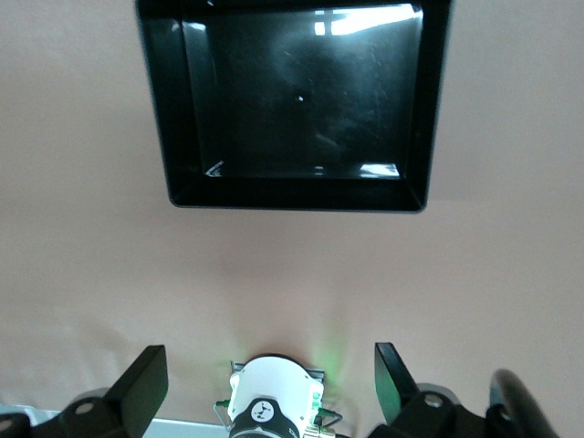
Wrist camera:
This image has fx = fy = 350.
> How far apart are the spot at pixel column 349, row 189 and the spot at pixel column 400, row 139 in real space, point to point? I need it in millimetres.
101 millimetres
> what is distance between the spot at pixel column 290, row 52 and the spot at pixel column 200, row 67
I need it in millimetres.
128 millimetres
> Along the viewing direction, how far away is the spot at pixel column 400, row 139? I need it in millimetres.
492 millimetres
> Now find how far the spot at pixel column 485, row 252 is from the spot at pixel column 511, row 57. I need it in millimetres.
275 millimetres
> is the spot at pixel column 349, row 189 further away than 200 millimetres from cam
Answer yes or no.
yes
